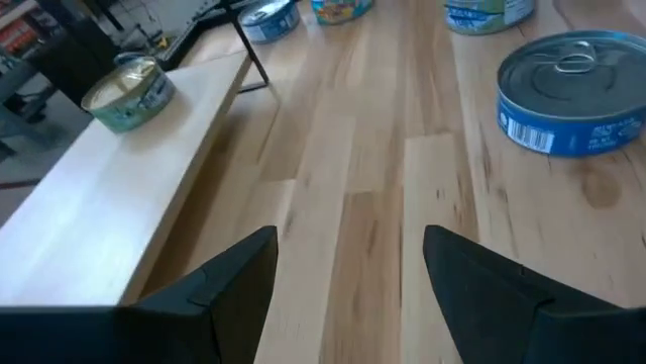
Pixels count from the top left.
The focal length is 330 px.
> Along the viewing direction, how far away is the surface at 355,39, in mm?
382
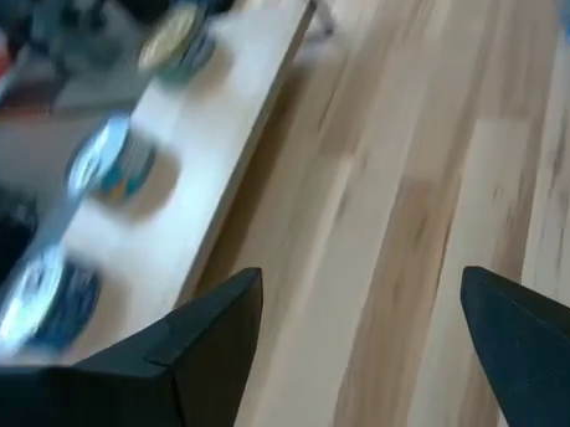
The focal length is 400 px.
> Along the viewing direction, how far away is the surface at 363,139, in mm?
318
